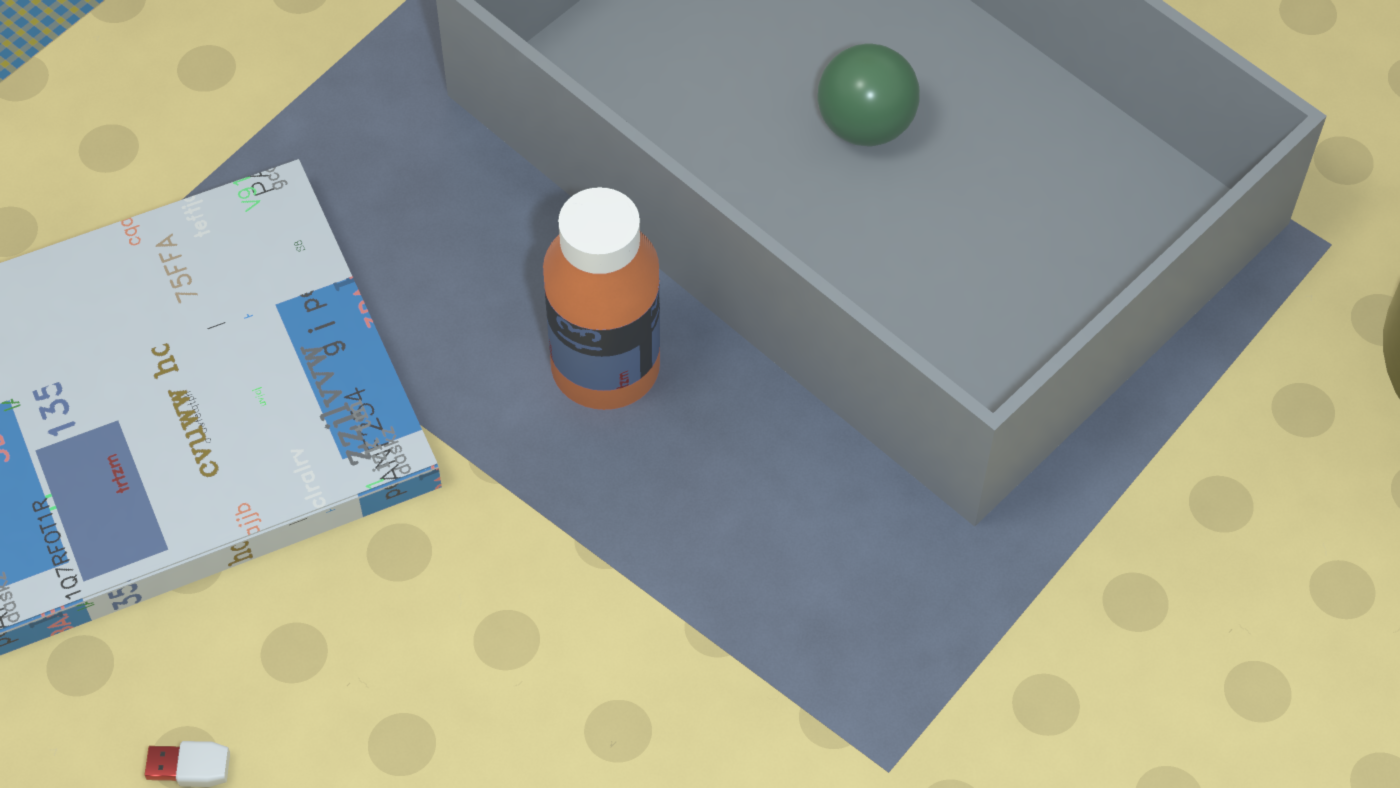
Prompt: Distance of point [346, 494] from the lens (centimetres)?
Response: Around 101.2cm.

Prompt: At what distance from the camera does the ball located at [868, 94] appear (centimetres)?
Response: Around 108.3cm.

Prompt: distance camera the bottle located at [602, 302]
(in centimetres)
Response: Around 99.0cm.

